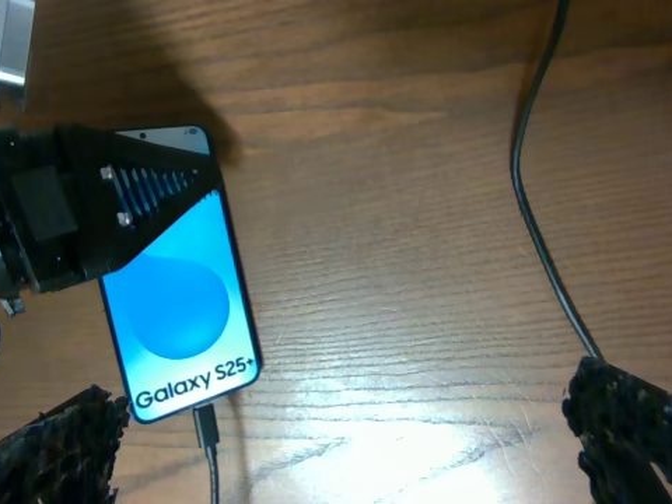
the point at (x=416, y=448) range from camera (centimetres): 27
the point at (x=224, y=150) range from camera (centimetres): 27
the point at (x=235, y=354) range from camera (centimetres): 27
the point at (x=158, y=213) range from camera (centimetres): 21
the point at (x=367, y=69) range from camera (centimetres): 25
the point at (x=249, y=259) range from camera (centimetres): 28
